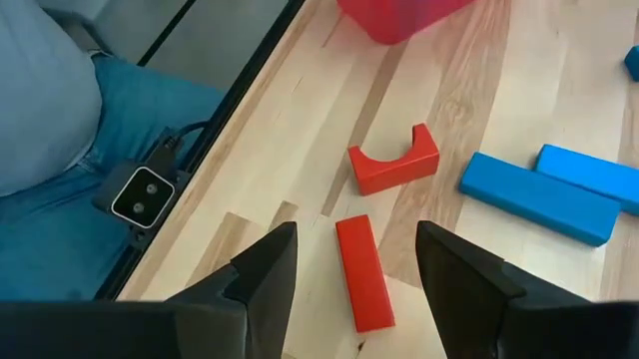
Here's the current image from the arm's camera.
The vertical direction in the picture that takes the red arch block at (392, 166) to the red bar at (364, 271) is down.
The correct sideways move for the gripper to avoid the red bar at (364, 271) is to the left.
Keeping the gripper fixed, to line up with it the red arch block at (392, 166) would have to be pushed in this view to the left.
